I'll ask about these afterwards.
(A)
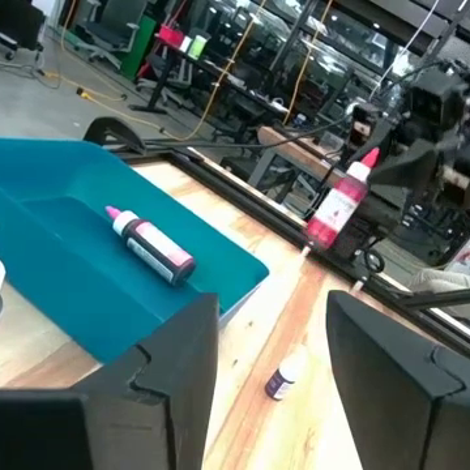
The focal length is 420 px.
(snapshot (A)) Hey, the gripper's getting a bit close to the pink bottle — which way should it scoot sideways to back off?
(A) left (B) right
(A) left
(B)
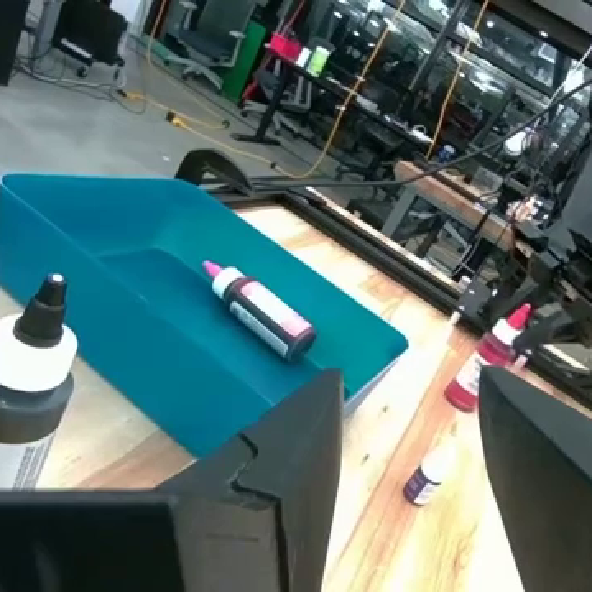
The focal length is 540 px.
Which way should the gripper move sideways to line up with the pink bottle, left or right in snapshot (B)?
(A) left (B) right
(B) right
